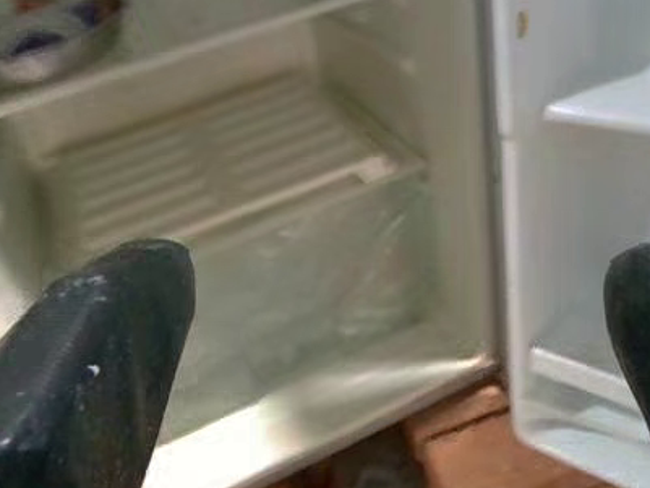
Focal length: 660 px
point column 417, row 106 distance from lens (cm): 58.7
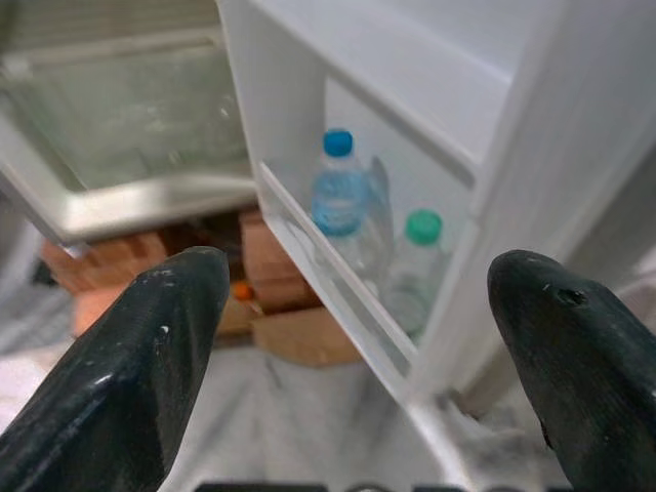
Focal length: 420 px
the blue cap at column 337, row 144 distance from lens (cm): 39.2
